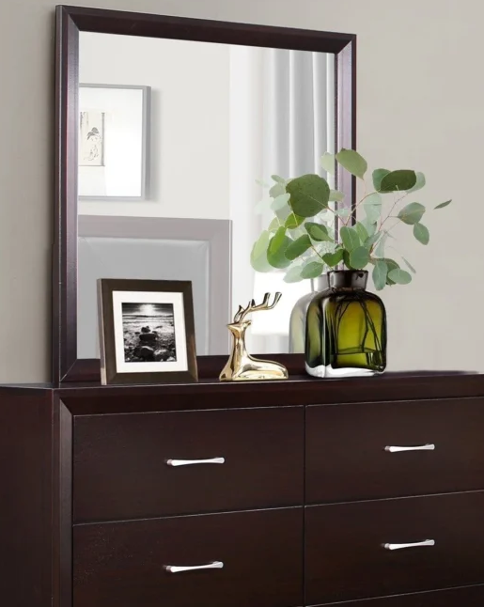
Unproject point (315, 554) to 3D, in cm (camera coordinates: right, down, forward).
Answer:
(15, 50, 303)

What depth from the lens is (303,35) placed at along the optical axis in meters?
3.49

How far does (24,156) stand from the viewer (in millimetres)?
3122

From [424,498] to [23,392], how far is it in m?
0.92

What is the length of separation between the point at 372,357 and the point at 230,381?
36 cm

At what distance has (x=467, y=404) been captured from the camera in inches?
128

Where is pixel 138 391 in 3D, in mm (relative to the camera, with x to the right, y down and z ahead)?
(-191, 163, 2801)

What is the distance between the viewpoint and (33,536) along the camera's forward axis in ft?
9.04

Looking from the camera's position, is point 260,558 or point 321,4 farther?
point 321,4

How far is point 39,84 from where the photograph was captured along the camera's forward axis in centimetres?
314

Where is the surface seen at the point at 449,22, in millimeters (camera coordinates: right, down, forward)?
(518, -702, 3805)

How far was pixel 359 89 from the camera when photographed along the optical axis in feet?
12.0

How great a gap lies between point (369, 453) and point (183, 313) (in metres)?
0.48

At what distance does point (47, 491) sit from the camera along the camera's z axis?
2.72 m

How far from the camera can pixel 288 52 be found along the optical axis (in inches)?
137

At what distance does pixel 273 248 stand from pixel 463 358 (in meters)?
0.70

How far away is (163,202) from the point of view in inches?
128

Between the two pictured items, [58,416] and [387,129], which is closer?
[58,416]

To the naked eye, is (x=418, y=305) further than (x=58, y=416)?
Yes

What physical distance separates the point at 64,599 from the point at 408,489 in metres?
0.83

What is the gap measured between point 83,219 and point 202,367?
16.6 inches
